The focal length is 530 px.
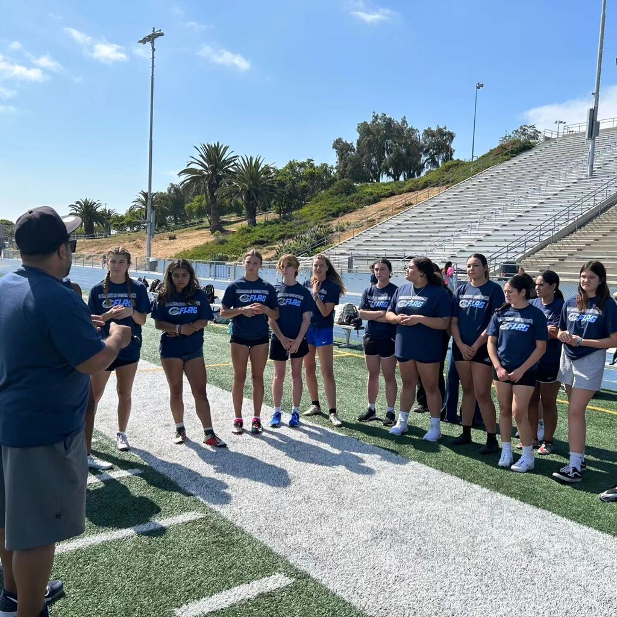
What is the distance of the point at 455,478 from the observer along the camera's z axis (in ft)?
14.3

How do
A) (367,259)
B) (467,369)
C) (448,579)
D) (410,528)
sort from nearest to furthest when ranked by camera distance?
(448,579) < (410,528) < (467,369) < (367,259)

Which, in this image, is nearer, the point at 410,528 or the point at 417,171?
the point at 410,528

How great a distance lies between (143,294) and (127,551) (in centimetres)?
235

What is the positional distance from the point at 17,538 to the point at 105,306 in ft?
8.94

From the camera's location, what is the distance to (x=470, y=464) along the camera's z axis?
15.5 feet

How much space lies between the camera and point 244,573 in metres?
2.95

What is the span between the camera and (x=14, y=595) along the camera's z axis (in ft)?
8.27

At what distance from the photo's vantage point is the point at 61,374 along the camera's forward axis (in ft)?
7.21

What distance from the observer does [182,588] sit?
281cm

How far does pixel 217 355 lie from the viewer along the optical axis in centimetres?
974

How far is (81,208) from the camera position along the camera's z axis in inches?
2763

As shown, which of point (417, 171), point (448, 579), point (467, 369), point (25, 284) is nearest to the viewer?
point (25, 284)

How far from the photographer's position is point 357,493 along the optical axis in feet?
13.3

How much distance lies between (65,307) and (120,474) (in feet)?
8.83

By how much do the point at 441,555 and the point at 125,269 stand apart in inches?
136

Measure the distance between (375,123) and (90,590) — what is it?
72.0 meters

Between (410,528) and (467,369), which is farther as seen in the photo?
(467,369)

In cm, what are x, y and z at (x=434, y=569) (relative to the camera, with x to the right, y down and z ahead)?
(72, 150, 302)

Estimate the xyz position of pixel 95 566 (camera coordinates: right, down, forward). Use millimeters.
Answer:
(-1228, 1485, 3033)

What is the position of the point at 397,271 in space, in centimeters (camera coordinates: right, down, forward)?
(354, -148, 2095)

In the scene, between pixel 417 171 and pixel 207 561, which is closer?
pixel 207 561

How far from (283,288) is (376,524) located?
112 inches
